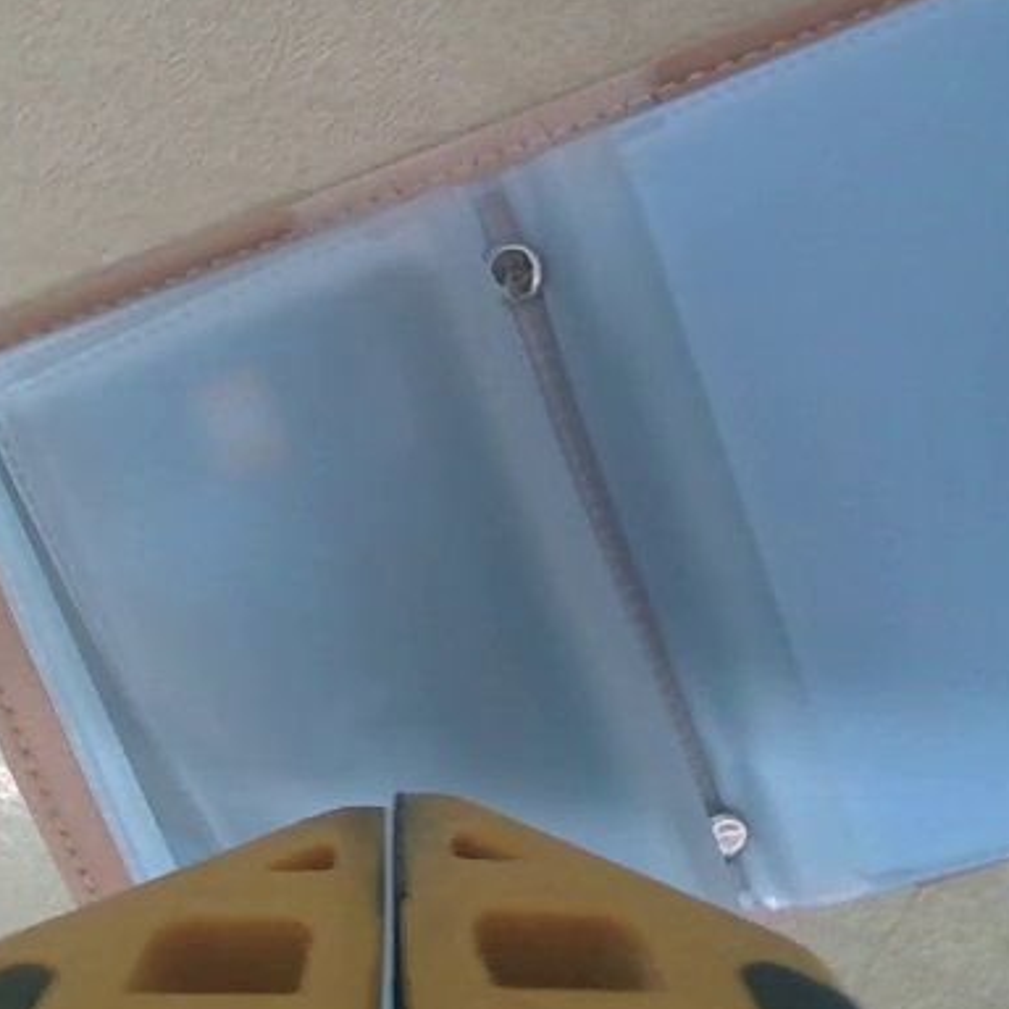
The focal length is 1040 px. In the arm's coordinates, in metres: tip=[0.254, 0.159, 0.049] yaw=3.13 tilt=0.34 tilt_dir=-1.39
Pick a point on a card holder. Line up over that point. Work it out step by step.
Card holder: at (792, 377)
Spot straight below the gripper: (413, 741)
Offset right in the picture: about 0.041 m
Offset up in the picture: about 0.041 m
Picture right, in the arm's axes = (cos(yaw), sin(yaw)) = (cos(3.13), sin(3.13)) = (-1.000, 0.012)
Picture up, in the arm's axes = (-sin(yaw), cos(yaw)) = (-0.012, -1.000)
Move = offset right * picture right + offset up * picture up = 0.041 * (-1.000, 0.012) + 0.041 * (-0.012, -1.000) = (-0.041, -0.041) m
New position = tip + move = (0.254, 0.159) + (-0.041, -0.041) = (0.213, 0.118) m
Length of the move = sqrt((-0.041)^2 + (-0.041)^2) = 0.058 m
Lined up before the move (within 0.02 m)? 0.058 >= 0.02, so no
